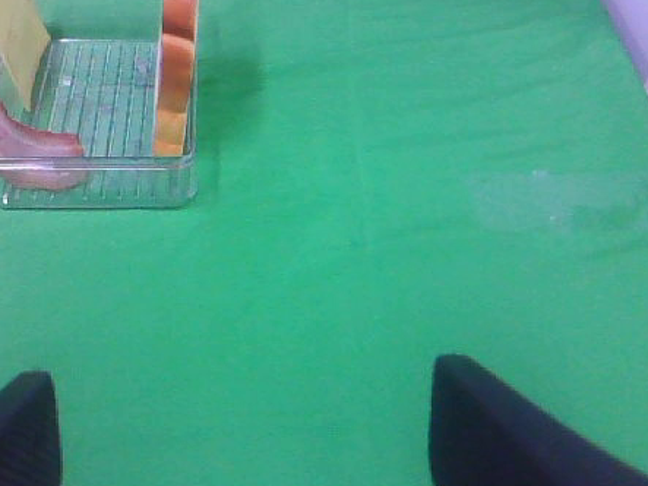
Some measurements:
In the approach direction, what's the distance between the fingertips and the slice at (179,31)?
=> 12.6 inches
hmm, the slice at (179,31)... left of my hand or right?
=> left
